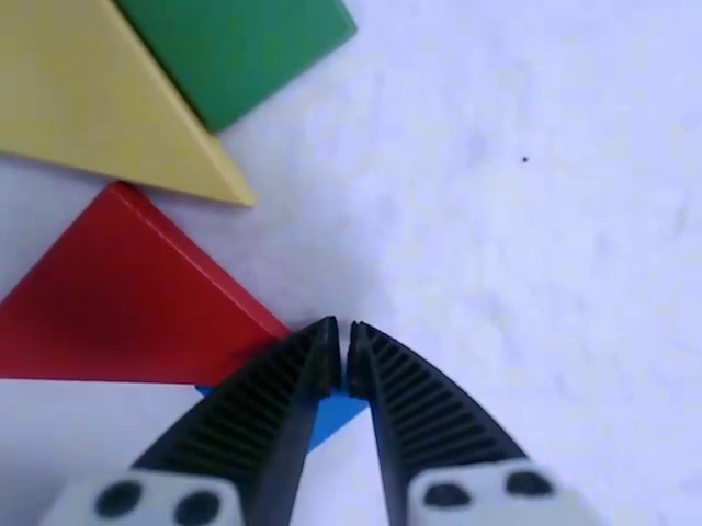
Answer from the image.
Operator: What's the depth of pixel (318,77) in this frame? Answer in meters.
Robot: approximately 0.105 m
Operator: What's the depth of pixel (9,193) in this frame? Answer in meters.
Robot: approximately 0.114 m
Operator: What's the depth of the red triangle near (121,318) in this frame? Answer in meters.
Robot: approximately 0.113 m
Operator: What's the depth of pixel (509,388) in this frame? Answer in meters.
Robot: approximately 0.131 m
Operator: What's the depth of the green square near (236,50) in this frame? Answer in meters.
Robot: approximately 0.095 m
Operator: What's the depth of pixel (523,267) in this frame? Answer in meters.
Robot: approximately 0.120 m
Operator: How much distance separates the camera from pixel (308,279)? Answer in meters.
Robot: approximately 0.121 m
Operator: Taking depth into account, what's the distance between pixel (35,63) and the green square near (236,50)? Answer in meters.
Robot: approximately 0.036 m
